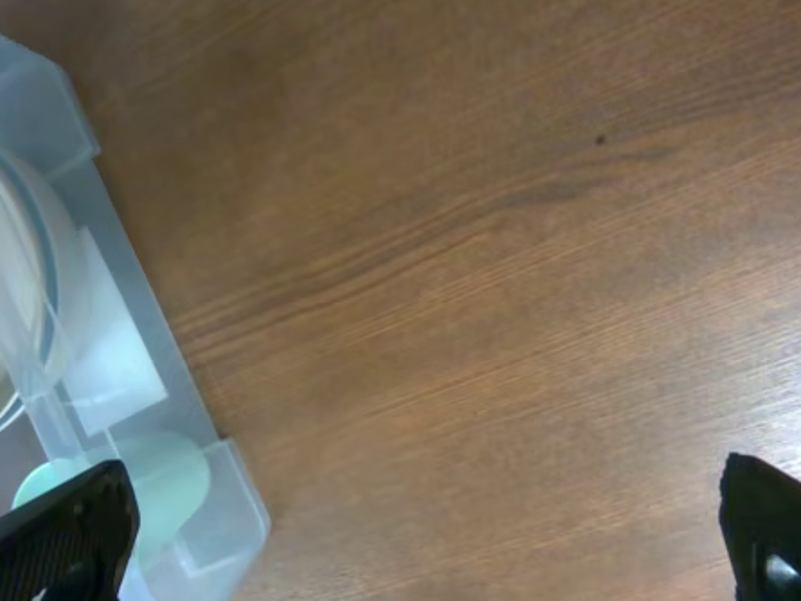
The off-center distance of the container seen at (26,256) from the gripper centerline is 19.5 cm left.
The forward distance from the fingertips along the gripper's axis to the container is 19.4 cm.
